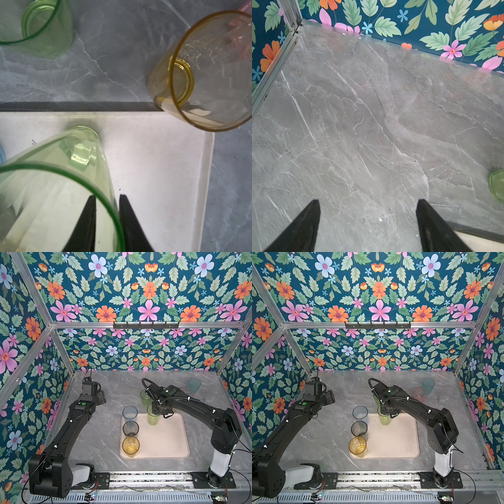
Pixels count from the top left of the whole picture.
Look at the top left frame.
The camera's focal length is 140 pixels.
State the distance between the gripper fingertips and the tray at (157, 163). Report lengths in cm. Digits only.
14.1
